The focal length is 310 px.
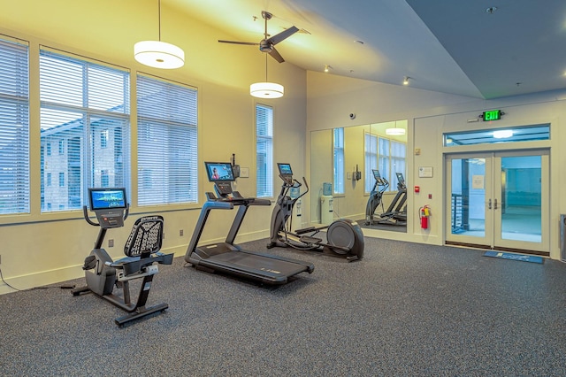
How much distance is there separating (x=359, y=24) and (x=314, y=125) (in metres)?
4.44

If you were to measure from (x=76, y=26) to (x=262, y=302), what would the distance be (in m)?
4.62

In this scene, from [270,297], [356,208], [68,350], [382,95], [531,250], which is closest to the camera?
[68,350]

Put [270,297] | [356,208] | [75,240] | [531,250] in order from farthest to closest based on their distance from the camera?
[356,208] → [531,250] → [75,240] → [270,297]

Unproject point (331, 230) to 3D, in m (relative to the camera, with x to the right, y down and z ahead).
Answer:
(0.89, 0.77, 5.74)

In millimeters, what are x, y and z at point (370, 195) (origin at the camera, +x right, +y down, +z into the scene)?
(2443, 184, 8672)

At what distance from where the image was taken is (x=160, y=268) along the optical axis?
16.2 feet

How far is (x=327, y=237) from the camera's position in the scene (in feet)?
18.9

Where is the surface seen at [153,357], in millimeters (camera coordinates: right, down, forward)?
(-1006, 1315, 2426)

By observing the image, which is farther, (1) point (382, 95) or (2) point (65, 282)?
(1) point (382, 95)

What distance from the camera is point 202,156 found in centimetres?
606

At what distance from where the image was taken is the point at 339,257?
5492 millimetres

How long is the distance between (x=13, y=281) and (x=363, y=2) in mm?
5378

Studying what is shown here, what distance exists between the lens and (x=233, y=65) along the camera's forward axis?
665cm

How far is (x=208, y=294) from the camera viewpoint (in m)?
3.79

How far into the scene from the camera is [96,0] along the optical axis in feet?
15.3

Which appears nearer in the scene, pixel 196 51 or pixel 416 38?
pixel 416 38

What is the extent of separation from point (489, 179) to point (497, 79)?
85.5 inches

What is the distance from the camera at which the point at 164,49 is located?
3.71 metres

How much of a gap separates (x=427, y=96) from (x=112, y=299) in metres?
6.69

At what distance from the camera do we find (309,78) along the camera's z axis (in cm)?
848

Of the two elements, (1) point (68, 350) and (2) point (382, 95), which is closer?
(1) point (68, 350)

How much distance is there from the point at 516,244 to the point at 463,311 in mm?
3625
